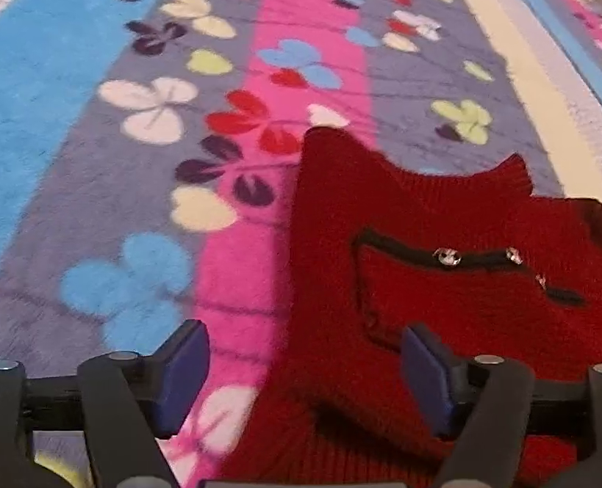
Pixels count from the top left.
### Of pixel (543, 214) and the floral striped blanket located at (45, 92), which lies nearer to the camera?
floral striped blanket located at (45, 92)

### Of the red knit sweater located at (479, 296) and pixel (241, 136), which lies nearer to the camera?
red knit sweater located at (479, 296)

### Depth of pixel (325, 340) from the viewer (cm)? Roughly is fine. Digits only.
25

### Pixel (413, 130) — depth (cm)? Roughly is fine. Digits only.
45

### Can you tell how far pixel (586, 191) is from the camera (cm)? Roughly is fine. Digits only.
51

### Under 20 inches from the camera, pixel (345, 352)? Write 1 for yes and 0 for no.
1

